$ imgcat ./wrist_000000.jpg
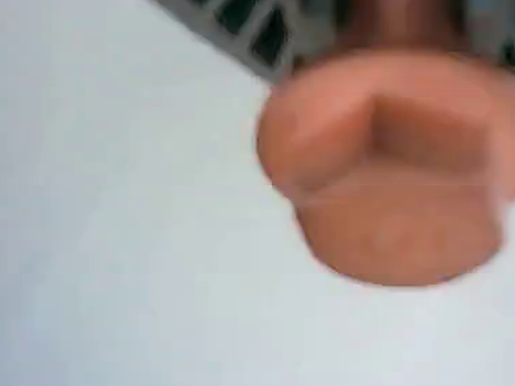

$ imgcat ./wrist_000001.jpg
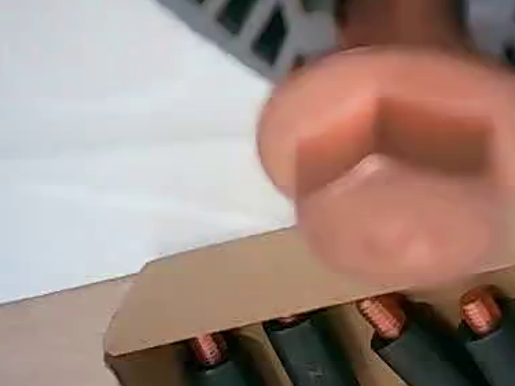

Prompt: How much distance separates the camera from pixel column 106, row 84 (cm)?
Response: 28.2cm

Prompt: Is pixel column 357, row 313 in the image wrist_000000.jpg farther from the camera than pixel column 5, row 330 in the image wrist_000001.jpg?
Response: no

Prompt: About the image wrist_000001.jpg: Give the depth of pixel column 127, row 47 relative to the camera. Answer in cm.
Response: 27.6cm

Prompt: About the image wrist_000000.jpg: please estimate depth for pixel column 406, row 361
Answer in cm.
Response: 20.0cm

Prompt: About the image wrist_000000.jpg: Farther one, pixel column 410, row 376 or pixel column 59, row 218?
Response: pixel column 410, row 376

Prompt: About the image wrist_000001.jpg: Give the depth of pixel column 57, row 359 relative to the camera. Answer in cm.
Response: 28.0cm

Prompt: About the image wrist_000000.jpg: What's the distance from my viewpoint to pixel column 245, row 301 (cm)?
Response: 18.1cm

